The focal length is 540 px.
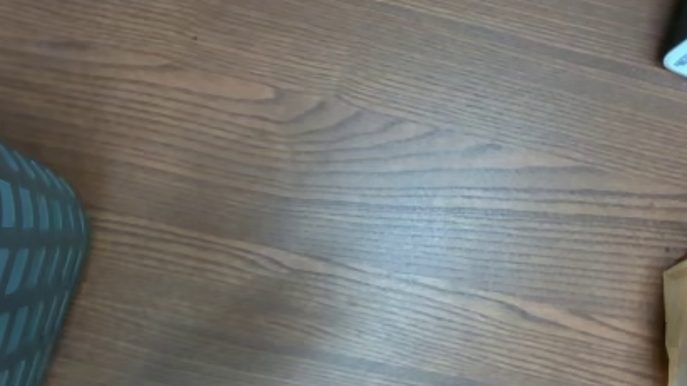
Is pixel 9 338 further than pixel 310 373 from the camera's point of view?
No

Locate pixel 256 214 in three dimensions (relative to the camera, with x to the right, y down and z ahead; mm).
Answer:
(-67, 18, 425)

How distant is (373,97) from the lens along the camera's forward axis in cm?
44.0

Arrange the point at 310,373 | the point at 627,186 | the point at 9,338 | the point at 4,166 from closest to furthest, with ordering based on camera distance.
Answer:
1. the point at 4,166
2. the point at 9,338
3. the point at 310,373
4. the point at 627,186

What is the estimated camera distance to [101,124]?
0.424 metres

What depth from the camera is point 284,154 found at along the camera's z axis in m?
0.431

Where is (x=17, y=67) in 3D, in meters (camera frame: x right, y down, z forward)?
(-0.246, -0.094, 0.424)

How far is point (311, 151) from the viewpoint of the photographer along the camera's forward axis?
433mm

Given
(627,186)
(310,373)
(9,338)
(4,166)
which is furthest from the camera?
(627,186)

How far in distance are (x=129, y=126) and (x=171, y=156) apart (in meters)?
0.039

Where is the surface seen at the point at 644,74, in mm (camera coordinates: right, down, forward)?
(255, -100, 458)

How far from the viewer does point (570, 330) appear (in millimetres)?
432

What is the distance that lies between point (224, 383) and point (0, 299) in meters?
0.185

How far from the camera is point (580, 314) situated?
17.09 inches

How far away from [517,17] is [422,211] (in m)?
0.180

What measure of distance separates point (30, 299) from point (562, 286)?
38.2 cm

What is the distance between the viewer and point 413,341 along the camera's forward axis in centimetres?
42.3

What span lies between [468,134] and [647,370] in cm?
24.8

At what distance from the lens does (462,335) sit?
16.78 inches

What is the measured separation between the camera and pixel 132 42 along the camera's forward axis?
0.432 metres

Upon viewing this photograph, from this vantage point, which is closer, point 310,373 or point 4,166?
point 4,166

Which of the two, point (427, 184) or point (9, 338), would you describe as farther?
point (427, 184)

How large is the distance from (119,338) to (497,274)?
0.299 metres
